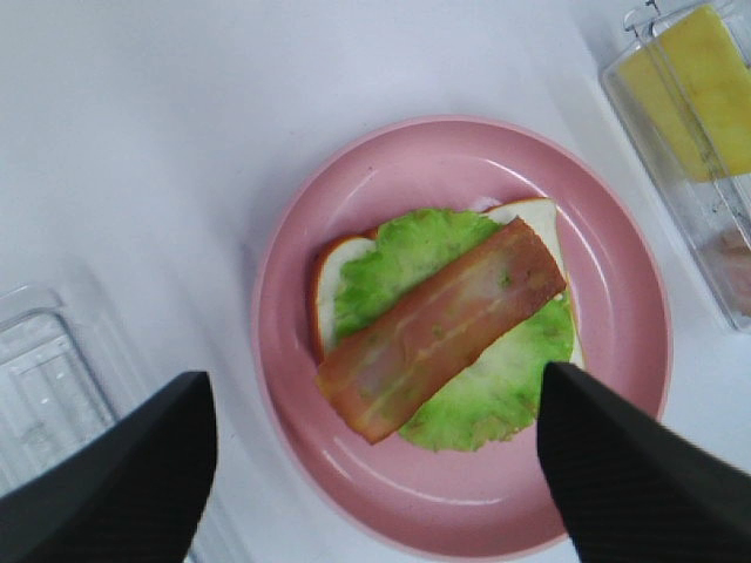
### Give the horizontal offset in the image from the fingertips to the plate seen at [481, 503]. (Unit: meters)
right 0.055

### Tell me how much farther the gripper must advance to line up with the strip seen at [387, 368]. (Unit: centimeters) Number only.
12.4

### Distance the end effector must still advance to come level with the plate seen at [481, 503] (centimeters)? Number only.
12.1

